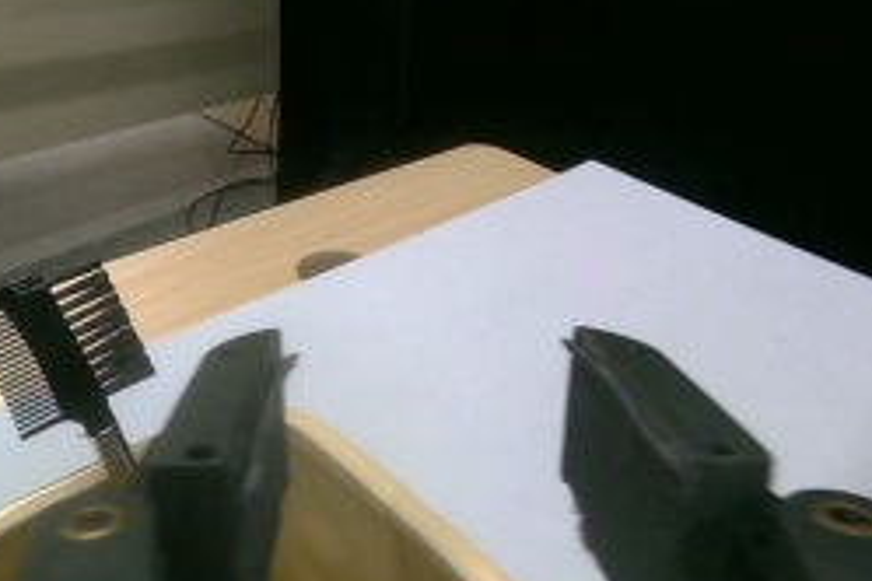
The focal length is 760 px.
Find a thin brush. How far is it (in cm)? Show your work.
Position in the image: (57, 344)
Endpoints: (12, 413), (138, 337)
Span in the image = √((138 - 12)² + (413 - 337)²) = 147 px
Real span ≈ 2.4 cm
Distance = focal length · real span / span in the image = 760 · 2.4 / 147 = 12.4 cm
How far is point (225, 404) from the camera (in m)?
0.085
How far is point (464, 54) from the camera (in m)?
1.297
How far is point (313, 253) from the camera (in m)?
0.463
